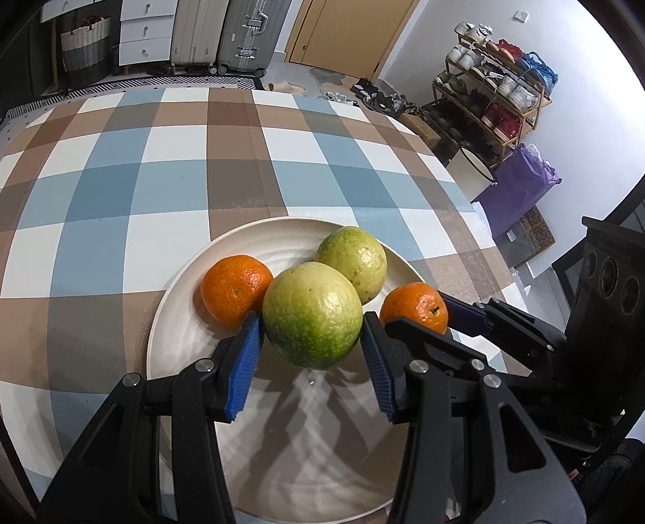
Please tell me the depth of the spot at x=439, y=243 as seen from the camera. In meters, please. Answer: 0.297 m
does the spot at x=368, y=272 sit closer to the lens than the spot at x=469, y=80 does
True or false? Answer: true
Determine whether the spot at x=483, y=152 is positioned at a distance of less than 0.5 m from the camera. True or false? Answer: false
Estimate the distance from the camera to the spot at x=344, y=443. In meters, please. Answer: 0.143 m
